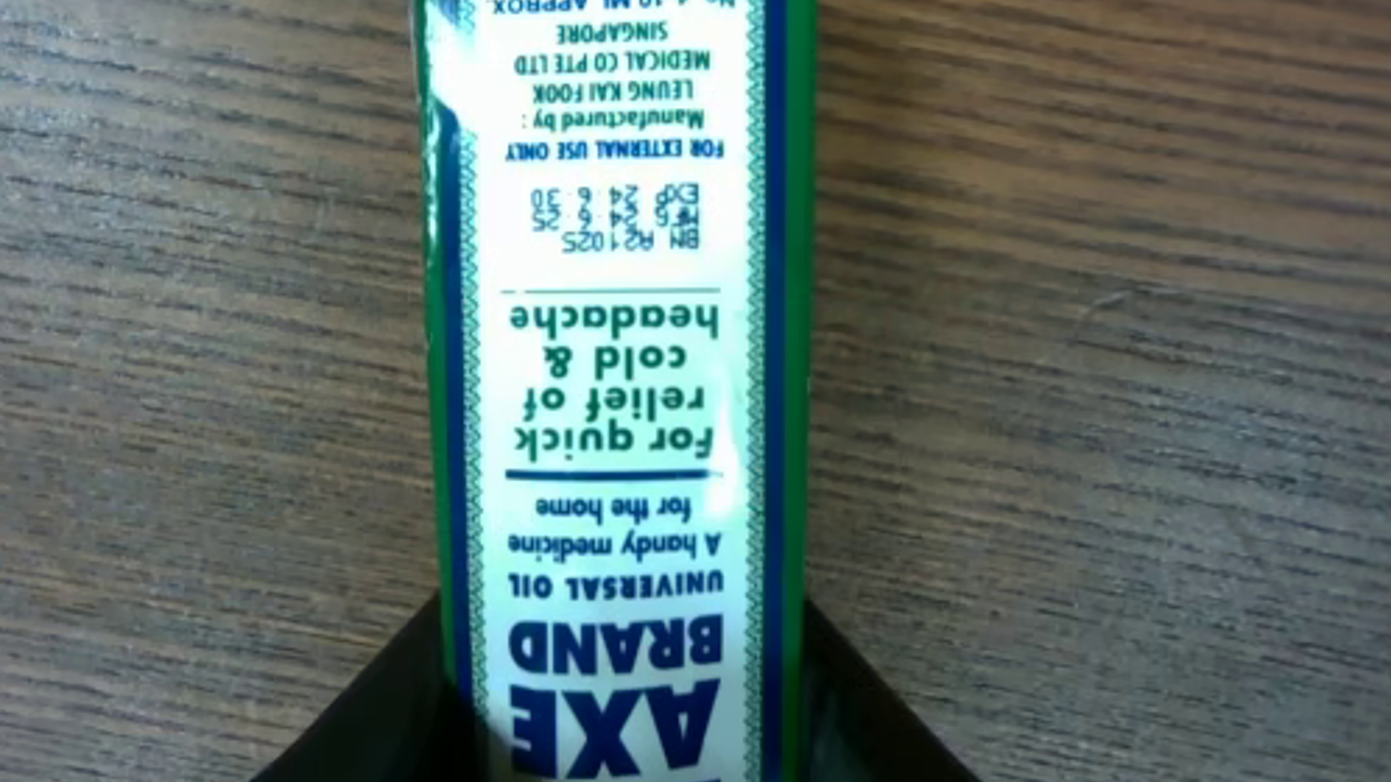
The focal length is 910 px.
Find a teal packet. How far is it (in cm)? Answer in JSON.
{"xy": [615, 23], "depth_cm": 6.7}
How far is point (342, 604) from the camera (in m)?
0.10
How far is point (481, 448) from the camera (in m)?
0.07
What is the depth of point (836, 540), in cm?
9.8
